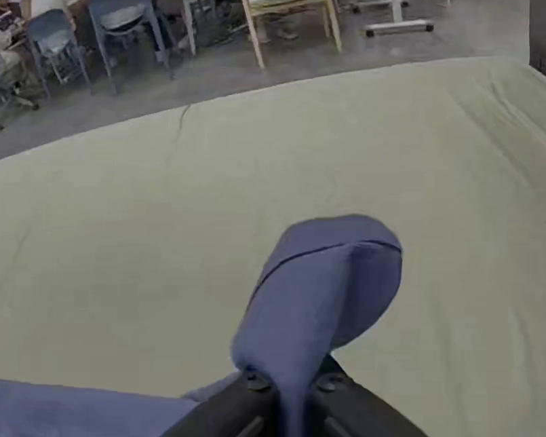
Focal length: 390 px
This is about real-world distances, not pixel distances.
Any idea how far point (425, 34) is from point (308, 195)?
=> 2364 mm
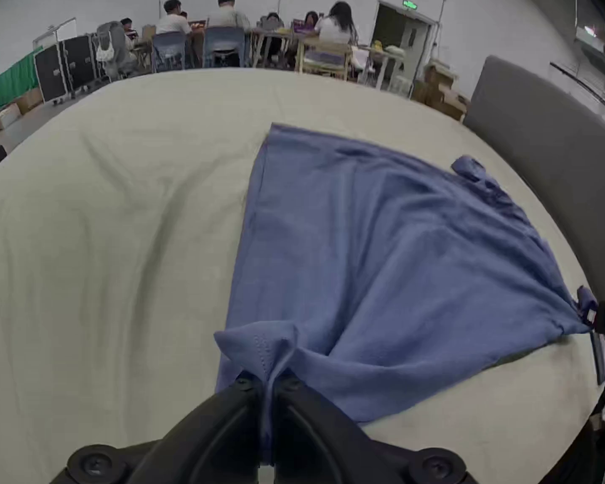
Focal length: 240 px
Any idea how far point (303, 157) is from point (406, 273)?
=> 231 mm
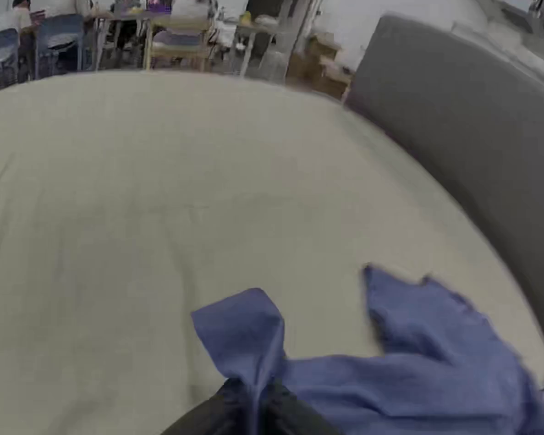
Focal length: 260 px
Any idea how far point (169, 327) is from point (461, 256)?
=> 553 mm
